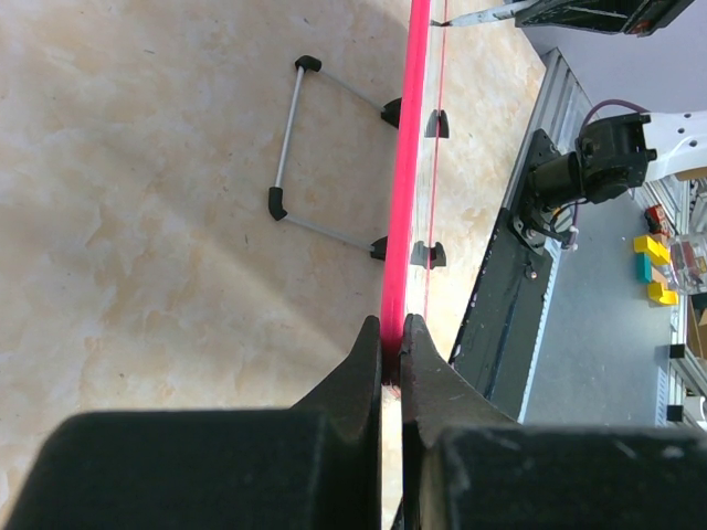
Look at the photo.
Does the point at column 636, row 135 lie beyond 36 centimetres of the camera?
Yes.

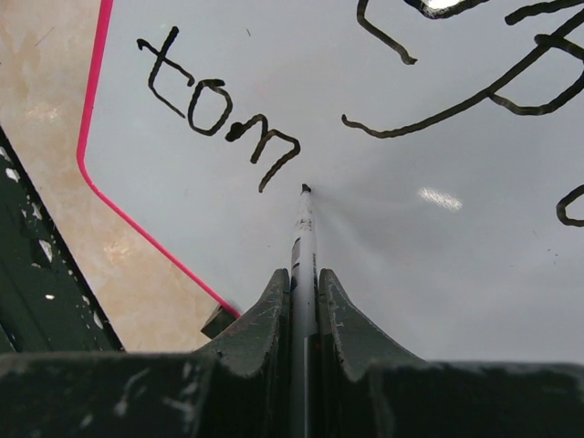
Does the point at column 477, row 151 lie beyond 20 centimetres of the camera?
No.

